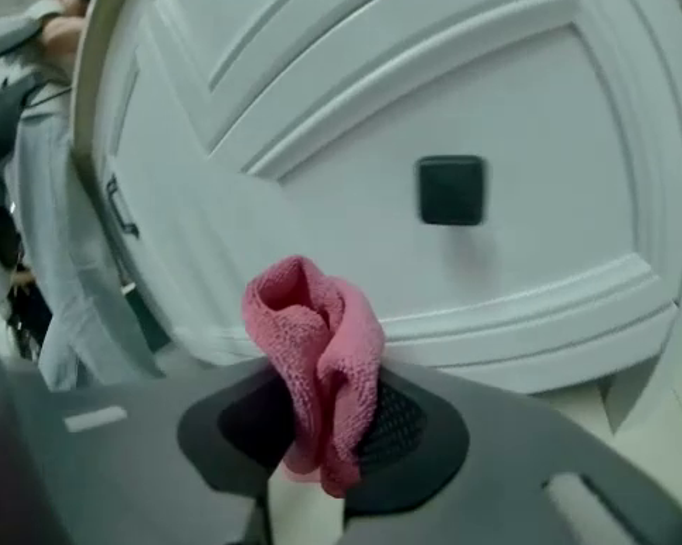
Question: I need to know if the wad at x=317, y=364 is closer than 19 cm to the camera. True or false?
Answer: True.

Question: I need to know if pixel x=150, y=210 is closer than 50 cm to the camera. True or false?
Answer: True.

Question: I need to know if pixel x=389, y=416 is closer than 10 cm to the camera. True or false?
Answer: True.

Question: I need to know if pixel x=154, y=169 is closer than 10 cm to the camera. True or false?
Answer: False.

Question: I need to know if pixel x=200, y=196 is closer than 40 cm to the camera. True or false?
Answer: True.

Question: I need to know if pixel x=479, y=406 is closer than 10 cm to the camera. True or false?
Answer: True.

